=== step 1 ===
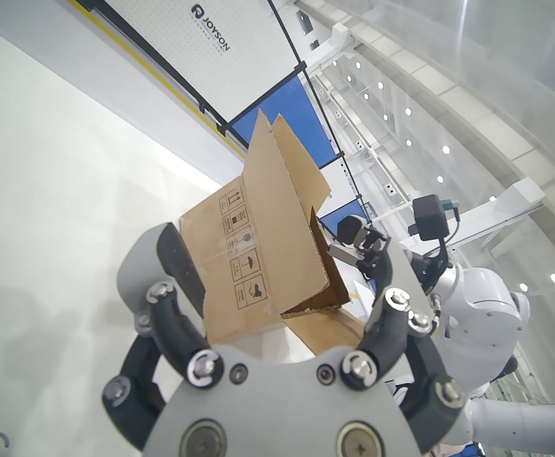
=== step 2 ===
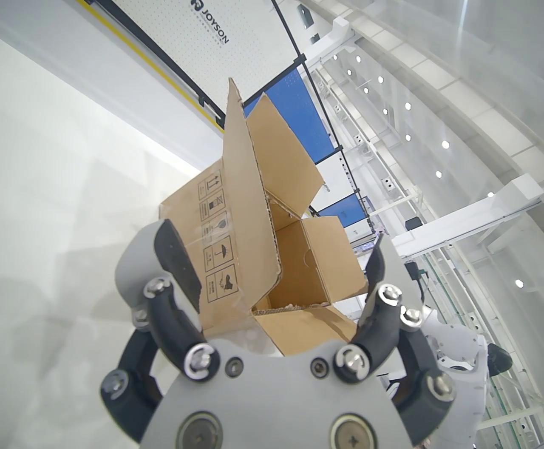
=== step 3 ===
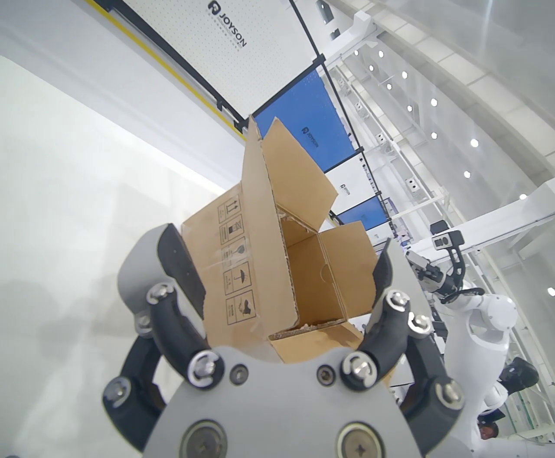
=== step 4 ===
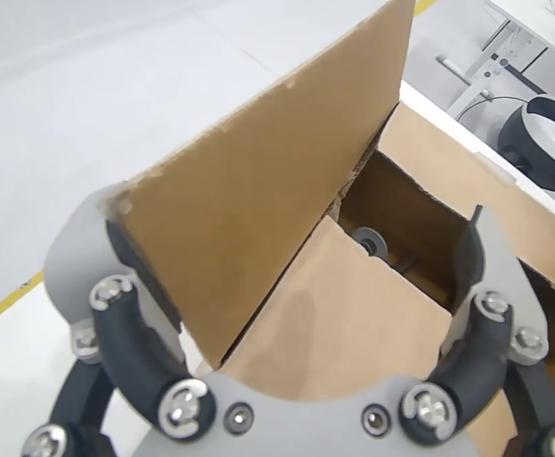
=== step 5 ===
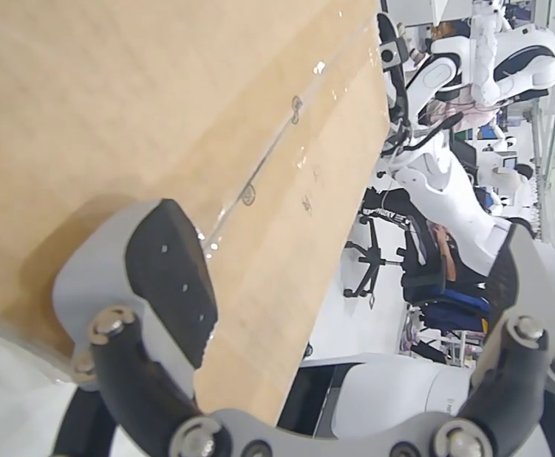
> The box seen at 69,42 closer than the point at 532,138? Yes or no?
yes
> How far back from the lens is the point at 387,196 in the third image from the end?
6.35 meters
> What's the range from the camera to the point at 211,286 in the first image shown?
0.26 meters
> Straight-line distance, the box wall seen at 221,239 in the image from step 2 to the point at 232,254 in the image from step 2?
0.03 meters
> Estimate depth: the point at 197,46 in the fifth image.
0.13 meters
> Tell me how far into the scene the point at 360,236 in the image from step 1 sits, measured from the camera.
0.35 meters
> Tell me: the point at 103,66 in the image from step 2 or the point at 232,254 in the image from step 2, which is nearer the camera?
the point at 232,254 in the image from step 2
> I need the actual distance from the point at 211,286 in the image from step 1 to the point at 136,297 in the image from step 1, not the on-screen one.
0.18 meters
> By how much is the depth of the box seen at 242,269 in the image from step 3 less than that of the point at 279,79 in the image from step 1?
1.87 meters
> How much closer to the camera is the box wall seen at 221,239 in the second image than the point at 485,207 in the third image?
4.66 meters
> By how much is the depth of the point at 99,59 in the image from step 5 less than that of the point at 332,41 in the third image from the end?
5.32 meters
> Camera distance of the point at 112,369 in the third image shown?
0.23 meters
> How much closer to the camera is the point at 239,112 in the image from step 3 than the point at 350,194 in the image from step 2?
1.83 meters
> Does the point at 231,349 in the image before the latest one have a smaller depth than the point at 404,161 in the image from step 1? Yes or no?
yes
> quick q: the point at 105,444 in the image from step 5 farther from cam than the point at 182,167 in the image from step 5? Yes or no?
no
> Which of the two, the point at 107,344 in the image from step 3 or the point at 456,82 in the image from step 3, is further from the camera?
the point at 456,82 in the image from step 3
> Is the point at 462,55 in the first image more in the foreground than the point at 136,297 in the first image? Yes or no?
no
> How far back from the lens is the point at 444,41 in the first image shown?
4.02 meters
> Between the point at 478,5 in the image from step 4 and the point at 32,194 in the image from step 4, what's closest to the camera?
the point at 32,194 in the image from step 4
